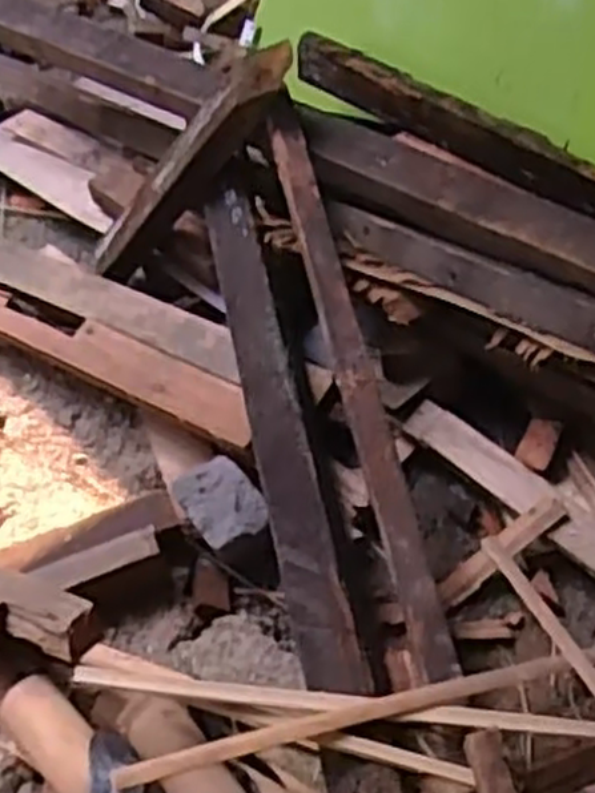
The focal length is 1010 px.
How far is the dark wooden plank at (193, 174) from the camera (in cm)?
119.9
